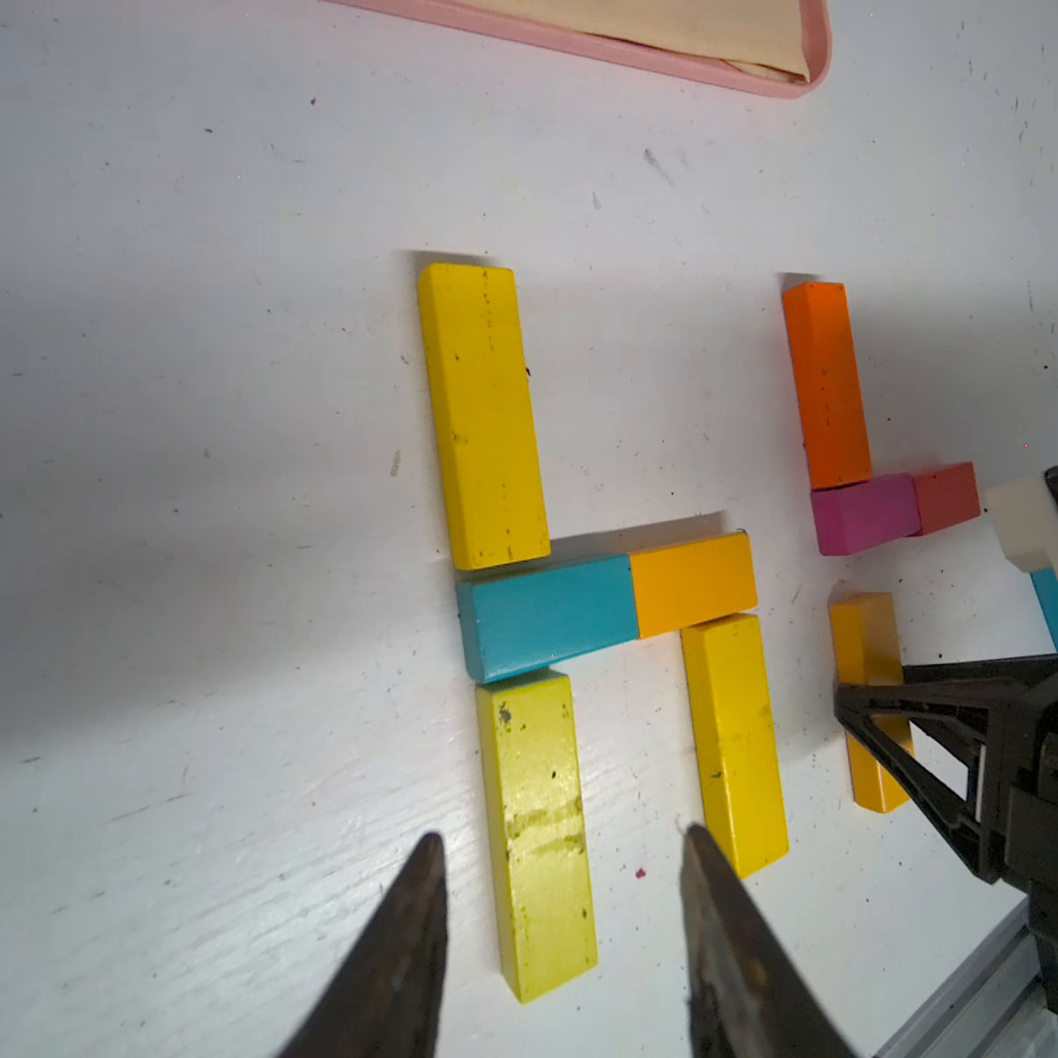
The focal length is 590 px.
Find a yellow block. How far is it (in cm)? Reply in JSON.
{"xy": [471, 324], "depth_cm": 18.8}
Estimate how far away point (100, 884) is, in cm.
14.5
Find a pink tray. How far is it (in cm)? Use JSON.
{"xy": [748, 82], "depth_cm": 26.8}
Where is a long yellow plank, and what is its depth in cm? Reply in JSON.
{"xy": [724, 644], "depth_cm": 22.9}
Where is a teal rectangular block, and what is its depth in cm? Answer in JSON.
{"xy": [536, 619], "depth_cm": 19.1}
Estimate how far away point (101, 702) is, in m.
0.148
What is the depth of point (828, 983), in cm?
26.5
